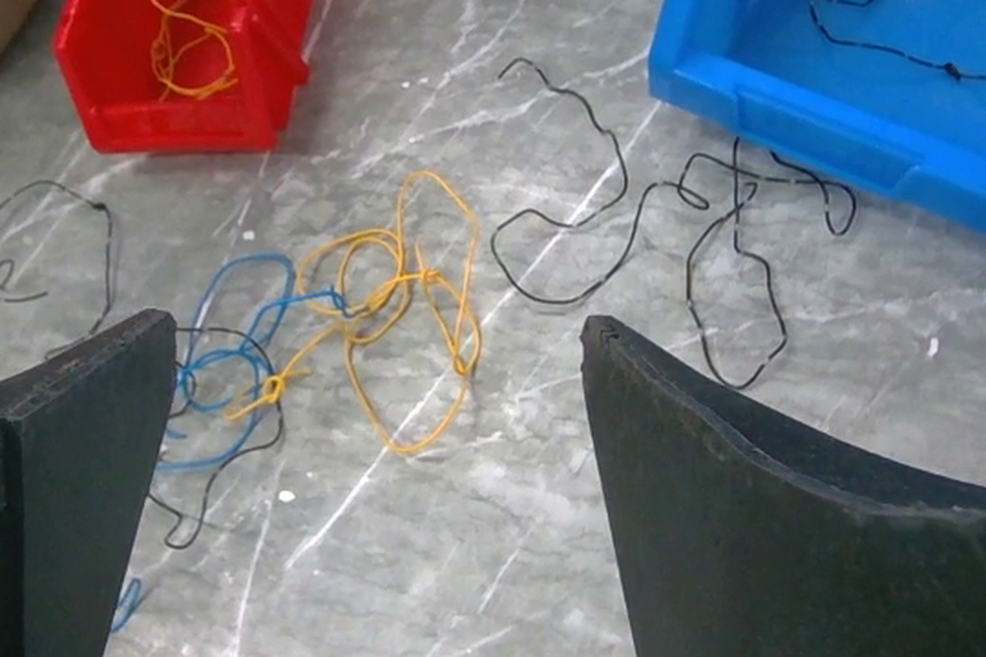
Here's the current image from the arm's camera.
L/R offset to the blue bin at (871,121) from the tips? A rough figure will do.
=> The left/right gap between the gripper fingers and the blue bin at (871,121) measures 7 inches right.
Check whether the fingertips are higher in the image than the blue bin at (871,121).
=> No.
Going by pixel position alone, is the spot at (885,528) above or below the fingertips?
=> The spot at (885,528) appears below the fingertips in the image.
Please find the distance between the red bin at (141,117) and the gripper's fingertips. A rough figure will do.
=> Right now, the red bin at (141,117) is 13 inches from the gripper tips.
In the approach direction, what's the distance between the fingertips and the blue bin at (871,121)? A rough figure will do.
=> The blue bin at (871,121) lies ahead of the gripper tips, along the gripper axis, by 6 inches.
